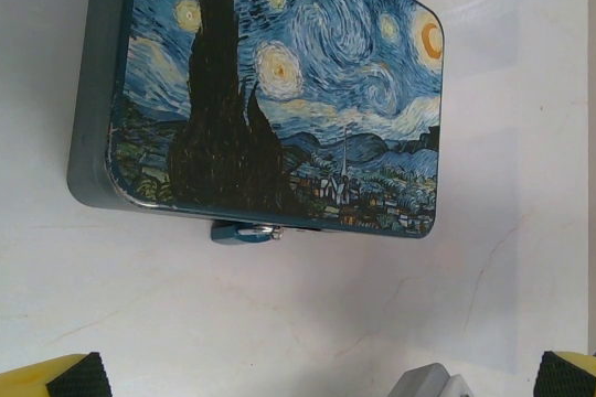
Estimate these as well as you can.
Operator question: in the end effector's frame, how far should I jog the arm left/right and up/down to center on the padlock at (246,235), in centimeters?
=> left 3.5 cm; down 3.3 cm
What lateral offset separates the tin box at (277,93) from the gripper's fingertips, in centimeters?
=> left 1.6 cm
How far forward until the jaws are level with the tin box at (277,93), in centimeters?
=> 10.8 cm
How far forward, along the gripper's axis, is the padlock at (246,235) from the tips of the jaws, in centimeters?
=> 12.3 cm
